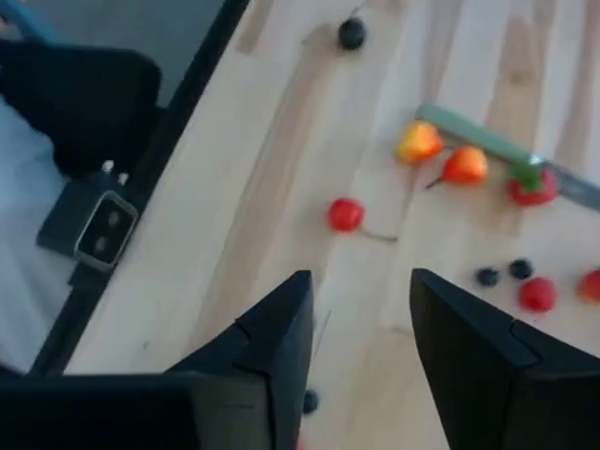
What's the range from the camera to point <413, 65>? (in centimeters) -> Estimated at 34.9 centimeters.
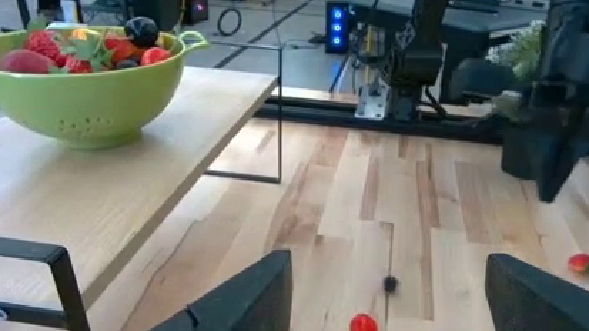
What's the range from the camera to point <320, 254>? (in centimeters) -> Estimated at 50.6 centimeters.
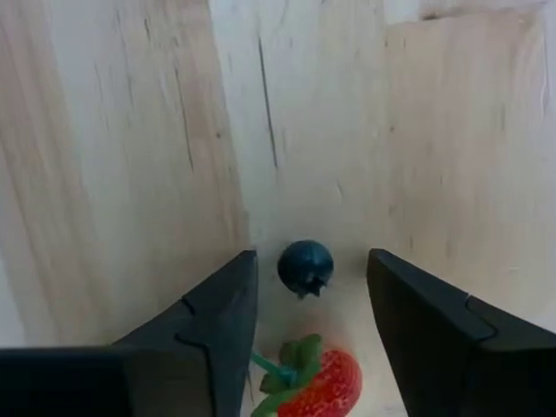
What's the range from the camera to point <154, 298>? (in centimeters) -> Estimated at 11.2 centimeters.
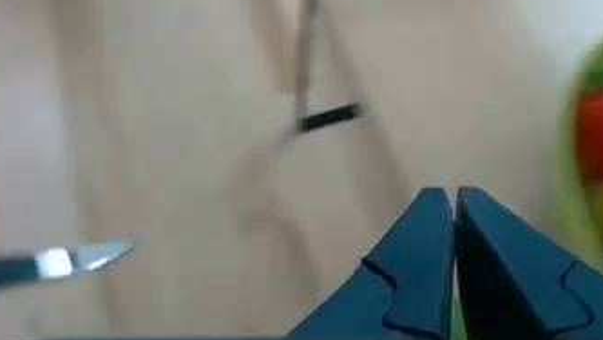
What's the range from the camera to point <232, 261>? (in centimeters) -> Estimated at 39.0 centimeters.
